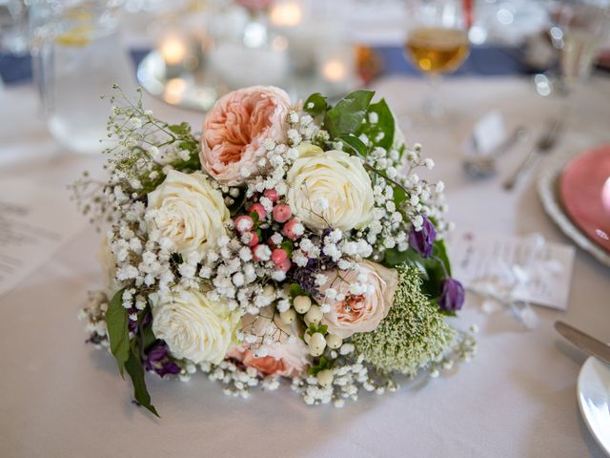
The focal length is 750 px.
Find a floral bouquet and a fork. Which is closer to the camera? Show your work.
Floral bouquet: pixel (272, 249), depth ~ 52.6 cm
Fork: pixel (537, 152), depth ~ 79.6 cm
Comparison: 52.6 < 79.6
Closer: floral bouquet
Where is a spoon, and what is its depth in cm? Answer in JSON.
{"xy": [490, 159], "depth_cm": 77.2}
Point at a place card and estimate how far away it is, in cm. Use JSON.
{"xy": [514, 266], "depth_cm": 64.9}
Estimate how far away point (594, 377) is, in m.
0.549
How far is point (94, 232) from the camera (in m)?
0.689
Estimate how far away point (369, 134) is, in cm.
57.2
